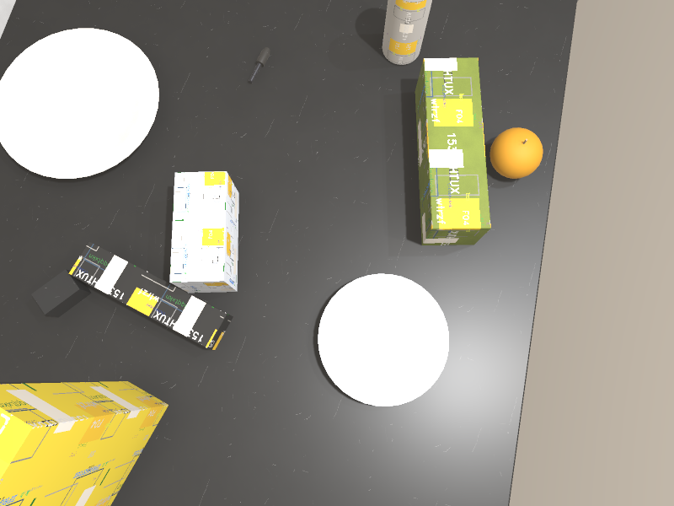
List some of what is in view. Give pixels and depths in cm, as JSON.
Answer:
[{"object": "plate", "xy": [383, 340], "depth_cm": 64.6}, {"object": "box", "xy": [451, 153], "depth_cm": 62.0}, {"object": "plug", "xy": [260, 62], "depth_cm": 72.7}]

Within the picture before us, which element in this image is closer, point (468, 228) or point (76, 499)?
point (76, 499)

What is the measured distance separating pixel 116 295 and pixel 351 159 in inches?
13.38

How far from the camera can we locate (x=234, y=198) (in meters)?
0.663

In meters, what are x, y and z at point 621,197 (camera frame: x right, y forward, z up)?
(0.393, 0.730, 0.076)

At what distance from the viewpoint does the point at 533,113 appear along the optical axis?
0.717 meters

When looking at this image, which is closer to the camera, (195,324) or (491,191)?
(195,324)

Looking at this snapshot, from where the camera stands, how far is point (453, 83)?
2.103 feet

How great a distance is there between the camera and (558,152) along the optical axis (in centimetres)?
104.4

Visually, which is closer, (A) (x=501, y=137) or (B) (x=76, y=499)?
(B) (x=76, y=499)

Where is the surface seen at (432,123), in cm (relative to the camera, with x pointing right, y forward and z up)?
(11.4, 62.9, 15.4)

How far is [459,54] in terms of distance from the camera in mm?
738

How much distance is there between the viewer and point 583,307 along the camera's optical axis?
777 mm

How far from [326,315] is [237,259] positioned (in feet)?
0.447

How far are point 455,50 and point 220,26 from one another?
13.16 inches

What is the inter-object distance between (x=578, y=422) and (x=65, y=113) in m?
0.813

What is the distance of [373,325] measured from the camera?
65.0 cm

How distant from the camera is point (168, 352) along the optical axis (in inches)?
25.53
